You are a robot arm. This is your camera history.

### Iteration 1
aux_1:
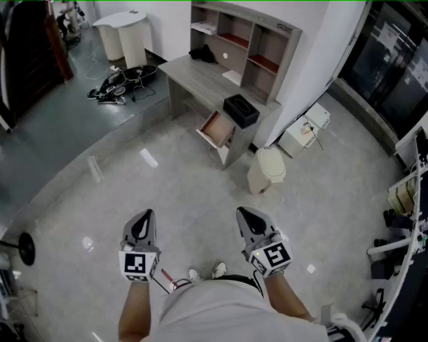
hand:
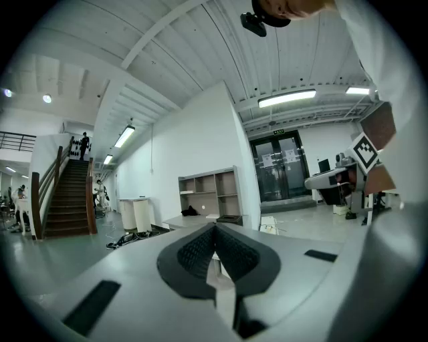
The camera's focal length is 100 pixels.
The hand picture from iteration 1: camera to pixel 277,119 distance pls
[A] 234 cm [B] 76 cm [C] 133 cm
[A]

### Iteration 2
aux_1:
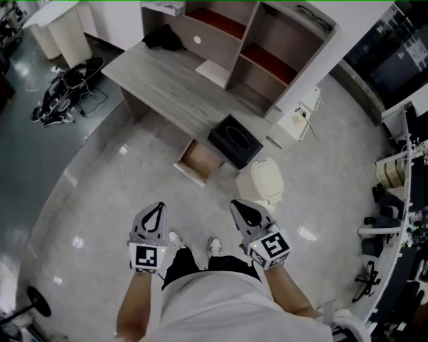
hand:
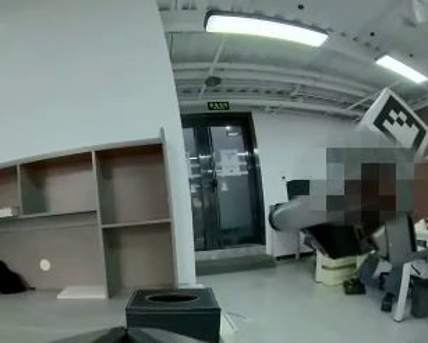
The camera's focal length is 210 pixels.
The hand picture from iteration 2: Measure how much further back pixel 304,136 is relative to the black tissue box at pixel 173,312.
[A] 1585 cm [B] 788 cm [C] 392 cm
[C]
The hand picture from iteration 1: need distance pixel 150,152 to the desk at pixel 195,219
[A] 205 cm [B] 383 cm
[A]
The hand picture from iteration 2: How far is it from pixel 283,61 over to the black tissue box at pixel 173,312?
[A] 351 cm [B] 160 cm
[A]
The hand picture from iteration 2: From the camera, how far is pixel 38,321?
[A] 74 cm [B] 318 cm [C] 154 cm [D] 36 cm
[D]
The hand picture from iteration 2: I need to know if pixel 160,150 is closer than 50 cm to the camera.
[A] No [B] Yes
[A]
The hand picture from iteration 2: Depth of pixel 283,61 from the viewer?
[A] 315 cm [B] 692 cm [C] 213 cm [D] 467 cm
[A]
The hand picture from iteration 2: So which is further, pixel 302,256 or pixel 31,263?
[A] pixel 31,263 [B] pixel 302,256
[B]
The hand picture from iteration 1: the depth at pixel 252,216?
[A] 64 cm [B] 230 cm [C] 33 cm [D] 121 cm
[D]
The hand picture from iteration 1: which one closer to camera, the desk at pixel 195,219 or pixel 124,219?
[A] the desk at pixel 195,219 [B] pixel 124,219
[A]
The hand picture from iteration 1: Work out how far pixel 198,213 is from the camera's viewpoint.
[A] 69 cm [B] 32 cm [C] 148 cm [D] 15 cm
[C]
